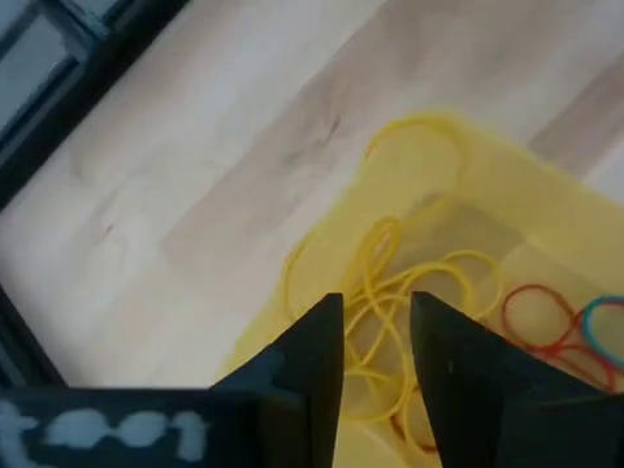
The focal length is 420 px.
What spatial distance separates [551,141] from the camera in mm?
182

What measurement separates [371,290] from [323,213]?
0.045 m

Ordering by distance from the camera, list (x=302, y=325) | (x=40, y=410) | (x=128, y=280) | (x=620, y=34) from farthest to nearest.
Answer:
1. (x=128, y=280)
2. (x=620, y=34)
3. (x=302, y=325)
4. (x=40, y=410)

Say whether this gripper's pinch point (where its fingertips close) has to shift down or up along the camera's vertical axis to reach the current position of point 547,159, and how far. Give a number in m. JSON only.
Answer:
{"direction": "up", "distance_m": 0.054}

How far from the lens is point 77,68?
0.795 ft

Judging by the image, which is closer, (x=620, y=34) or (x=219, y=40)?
(x=620, y=34)

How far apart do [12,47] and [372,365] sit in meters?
0.273

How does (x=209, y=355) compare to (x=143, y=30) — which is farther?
(x=143, y=30)

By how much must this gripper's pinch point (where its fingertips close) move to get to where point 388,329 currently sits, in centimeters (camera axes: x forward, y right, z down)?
(8.0, 1.7, 2.3)

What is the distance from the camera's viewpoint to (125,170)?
246mm

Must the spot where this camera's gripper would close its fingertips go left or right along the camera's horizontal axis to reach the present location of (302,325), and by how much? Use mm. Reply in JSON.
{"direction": "left", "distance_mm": 20}

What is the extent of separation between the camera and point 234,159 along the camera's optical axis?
22.7cm

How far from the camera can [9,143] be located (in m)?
0.250

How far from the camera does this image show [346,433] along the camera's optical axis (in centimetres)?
18.6

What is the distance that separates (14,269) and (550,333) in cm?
28.9

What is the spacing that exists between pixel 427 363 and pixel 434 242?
4.25 inches

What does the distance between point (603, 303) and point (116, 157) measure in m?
0.258

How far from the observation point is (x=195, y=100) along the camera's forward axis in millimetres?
240

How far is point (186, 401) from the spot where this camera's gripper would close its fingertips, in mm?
78

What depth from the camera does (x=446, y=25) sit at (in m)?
0.204

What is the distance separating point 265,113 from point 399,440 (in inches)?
6.77

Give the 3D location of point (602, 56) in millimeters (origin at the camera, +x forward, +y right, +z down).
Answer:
(181, 132, -80)

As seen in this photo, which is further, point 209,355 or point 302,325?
point 209,355

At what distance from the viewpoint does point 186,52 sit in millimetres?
247

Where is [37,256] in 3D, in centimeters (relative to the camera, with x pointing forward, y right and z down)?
(25.5, -15.9, 1.3)

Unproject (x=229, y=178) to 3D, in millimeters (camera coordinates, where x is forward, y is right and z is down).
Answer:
(226, -43, -29)

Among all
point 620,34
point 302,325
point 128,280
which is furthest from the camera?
point 128,280
